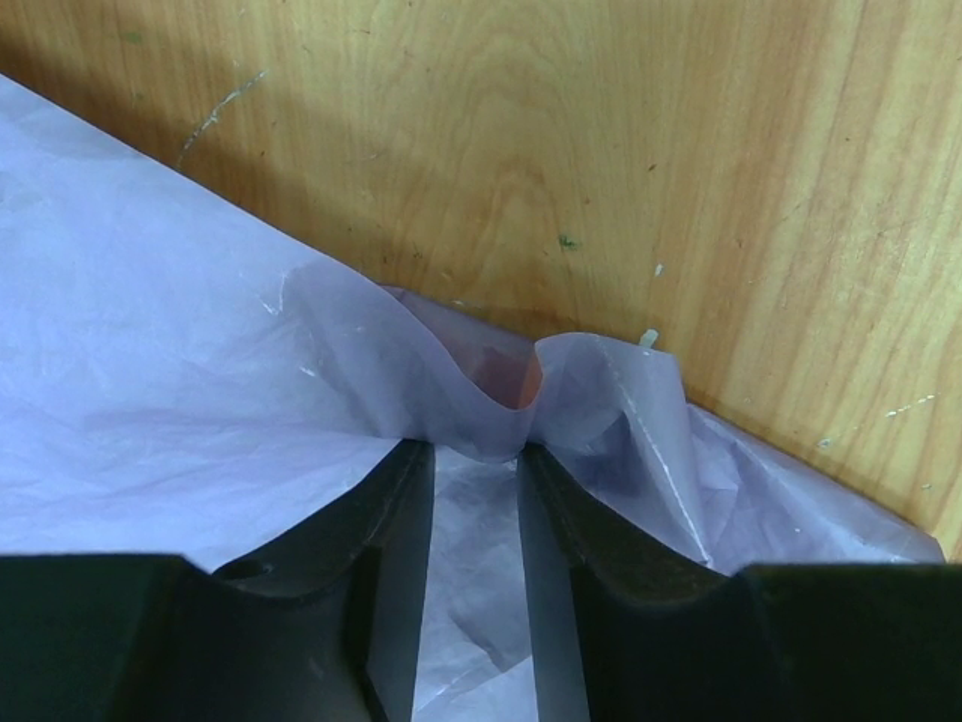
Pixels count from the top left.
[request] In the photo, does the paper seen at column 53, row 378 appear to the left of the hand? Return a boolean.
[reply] true
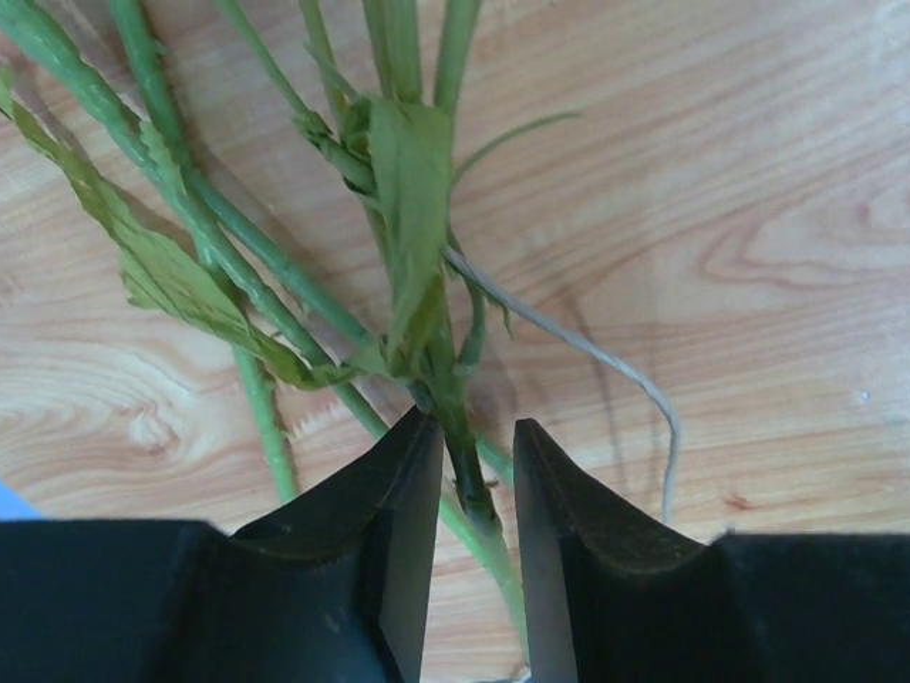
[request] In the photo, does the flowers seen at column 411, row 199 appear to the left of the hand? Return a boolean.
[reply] true
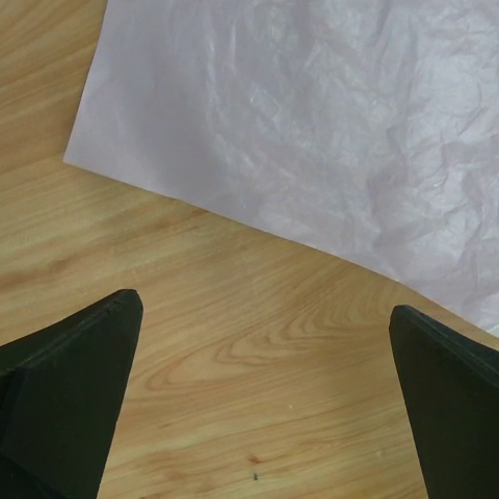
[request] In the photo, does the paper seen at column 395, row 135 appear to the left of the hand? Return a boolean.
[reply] false
